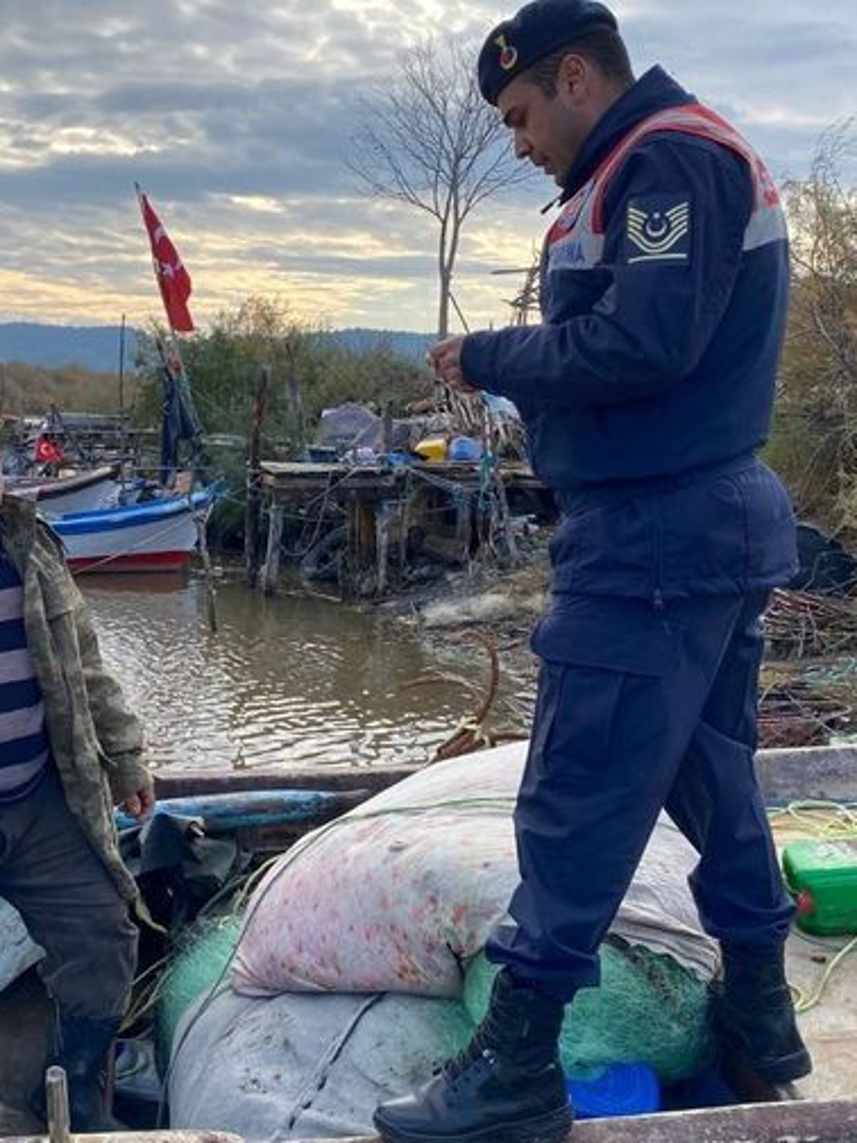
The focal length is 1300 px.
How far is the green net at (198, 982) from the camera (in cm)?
341.2
